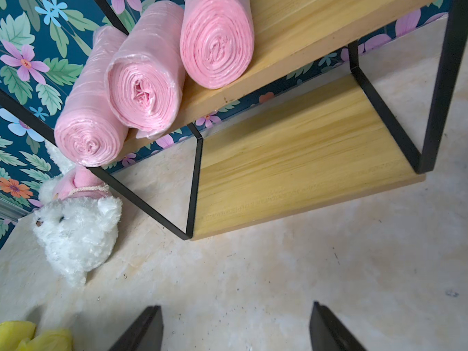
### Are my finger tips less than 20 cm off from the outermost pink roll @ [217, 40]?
yes

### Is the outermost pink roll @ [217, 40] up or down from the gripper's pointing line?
up

